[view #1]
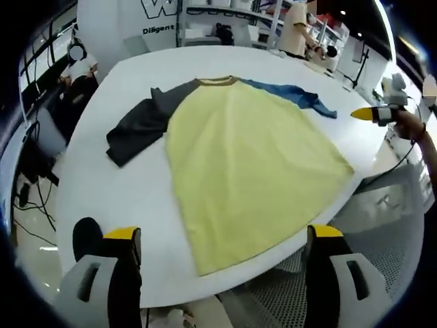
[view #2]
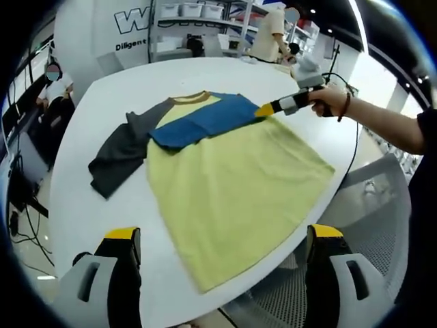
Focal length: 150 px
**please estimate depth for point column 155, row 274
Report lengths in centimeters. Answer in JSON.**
{"answer_cm": 12.9}

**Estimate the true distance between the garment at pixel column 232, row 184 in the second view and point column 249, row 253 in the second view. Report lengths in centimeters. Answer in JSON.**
{"answer_cm": 11.2}

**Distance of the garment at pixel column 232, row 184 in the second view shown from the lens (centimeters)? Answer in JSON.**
{"answer_cm": 23.1}

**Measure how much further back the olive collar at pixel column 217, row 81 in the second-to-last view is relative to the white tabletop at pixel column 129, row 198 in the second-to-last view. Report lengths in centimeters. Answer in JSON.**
{"answer_cm": 19.8}

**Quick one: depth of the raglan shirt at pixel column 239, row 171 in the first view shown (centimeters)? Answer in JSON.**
{"answer_cm": 21.5}

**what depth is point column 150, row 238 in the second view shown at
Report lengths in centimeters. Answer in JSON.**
{"answer_cm": 15.9}

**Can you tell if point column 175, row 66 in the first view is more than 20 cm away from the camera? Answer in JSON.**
{"answer": true}

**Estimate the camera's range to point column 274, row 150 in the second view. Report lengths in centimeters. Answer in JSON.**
{"answer_cm": 29.4}

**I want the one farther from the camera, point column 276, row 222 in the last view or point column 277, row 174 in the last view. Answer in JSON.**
{"answer": "point column 277, row 174 in the last view"}

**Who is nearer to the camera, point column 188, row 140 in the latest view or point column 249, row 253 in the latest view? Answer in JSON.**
{"answer": "point column 249, row 253 in the latest view"}

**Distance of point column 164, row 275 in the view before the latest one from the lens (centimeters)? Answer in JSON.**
{"answer_cm": 12.4}

